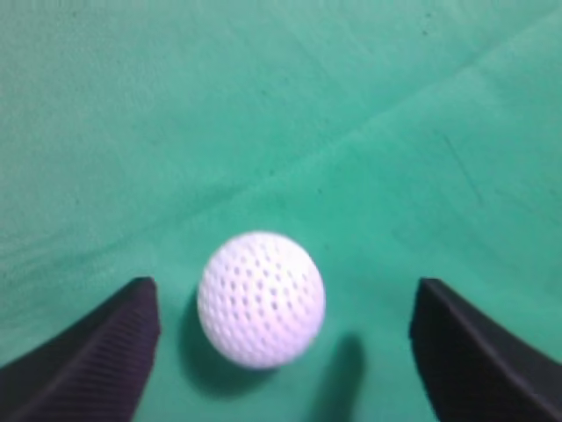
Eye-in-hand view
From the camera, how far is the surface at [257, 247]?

Around 5.0 inches.

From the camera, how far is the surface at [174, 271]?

Around 6.2 inches.

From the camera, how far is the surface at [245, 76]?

Around 6.1 inches.

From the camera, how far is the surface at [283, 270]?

Around 4.9 inches.

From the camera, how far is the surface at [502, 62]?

Around 6.3 inches.

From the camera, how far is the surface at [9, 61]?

Around 5.9 inches.

